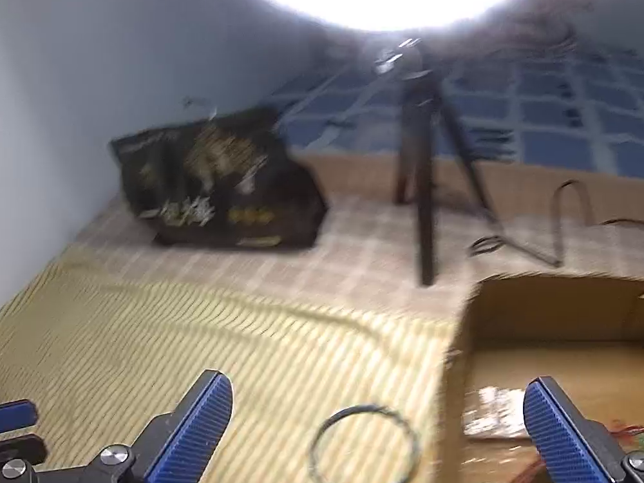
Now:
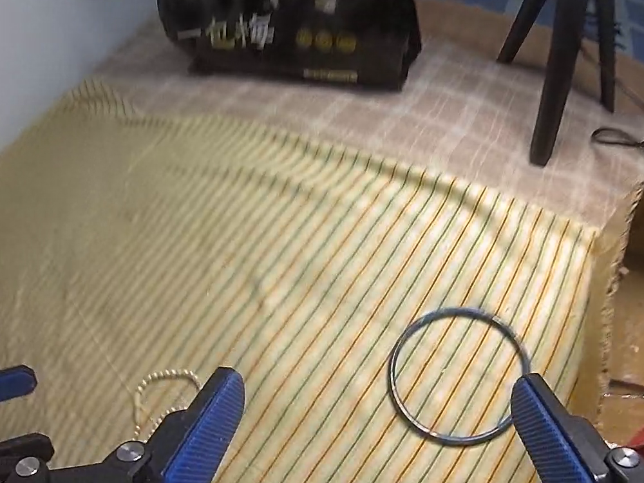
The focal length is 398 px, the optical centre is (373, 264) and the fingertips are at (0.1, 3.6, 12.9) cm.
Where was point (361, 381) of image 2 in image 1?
[292, 465]
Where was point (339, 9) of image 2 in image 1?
[256, 189]
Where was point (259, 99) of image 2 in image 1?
[208, 266]
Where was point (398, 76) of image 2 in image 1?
[309, 236]
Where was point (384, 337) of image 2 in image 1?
[306, 434]
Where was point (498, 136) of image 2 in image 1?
[391, 269]
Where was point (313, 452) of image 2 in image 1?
out of view
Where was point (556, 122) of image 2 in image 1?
[431, 248]
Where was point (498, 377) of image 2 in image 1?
[392, 452]
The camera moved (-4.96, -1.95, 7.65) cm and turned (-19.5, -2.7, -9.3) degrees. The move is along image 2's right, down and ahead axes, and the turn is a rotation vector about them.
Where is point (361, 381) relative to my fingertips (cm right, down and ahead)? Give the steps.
Same point in image 1: (292, 465)
Lens distortion: too large to triangulate
Estimated depth ≈ 18.9 cm
Right of the camera = (x − centre x) × depth ÷ focal length = (361 − 373) × 18.9 ÷ 398 = -0.6 cm
Down from the camera = (y − centre y) × depth ÷ focal length = (381 − 264) × 18.9 ÷ 398 = 5.6 cm
From the fingertips = (right, down, depth) − fingertips = (-0.6, 5.6, 18.9) − (0.1, 3.6, 12.9) = (-0.7, 2.0, 6.0) cm
Between the fingers? no
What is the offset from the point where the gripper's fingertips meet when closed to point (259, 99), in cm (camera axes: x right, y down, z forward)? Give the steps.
Same point in image 1: (208, 266)
Lens distortion: too large to triangulate
Estimated depth ≈ 30.4 cm
Right of the camera ≈ -9.6 cm
Down from the camera ≈ -13.8 cm
From the fingertips = (right, down, depth) − fingertips = (-9.6, -13.8, 30.4) − (0.1, 3.6, 12.9) = (-9.7, -17.4, 17.5) cm
Between the fingers? no
